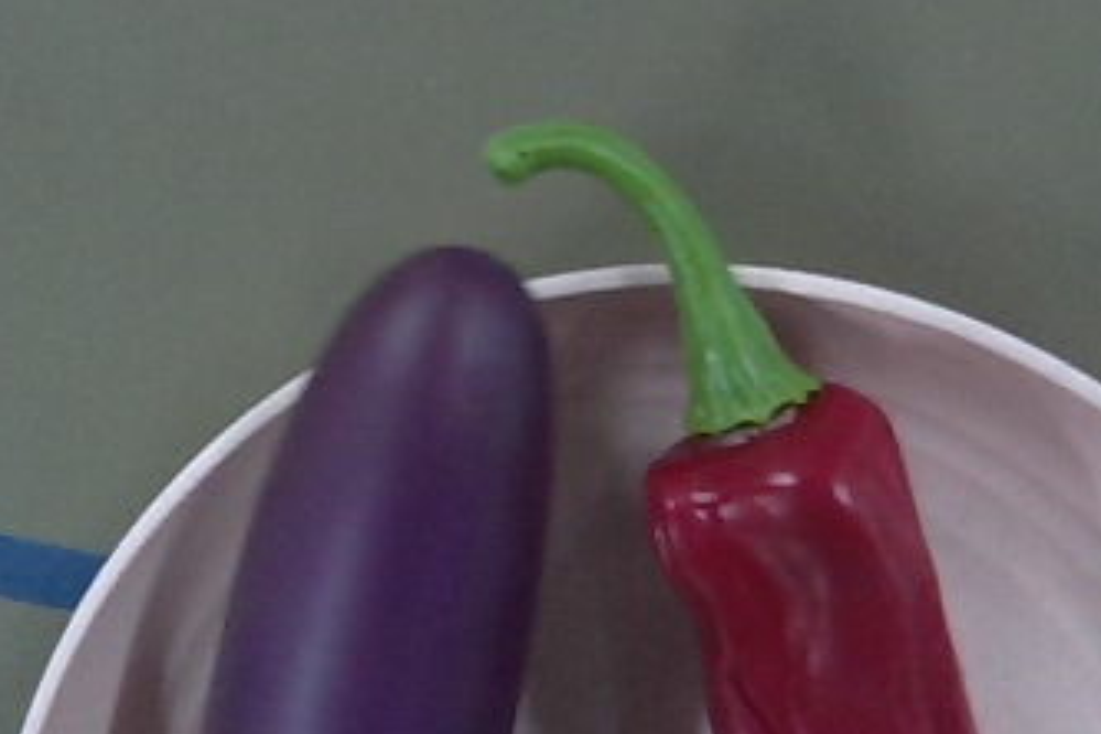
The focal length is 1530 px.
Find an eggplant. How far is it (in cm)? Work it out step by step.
Position in the image: (365, 682)
Endpoints: (220, 645), (516, 700)
Size in the image = √((516 - 220)² + (700 - 645)²) = 301 px
Physical size ≈ 4.0 cm
Distance from the camera = focal length × physical size / size in the image = 1530 × 4.0 / 301 = 20.3 cm
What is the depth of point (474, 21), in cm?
24.9
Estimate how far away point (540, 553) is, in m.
0.205
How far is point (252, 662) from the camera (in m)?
0.200
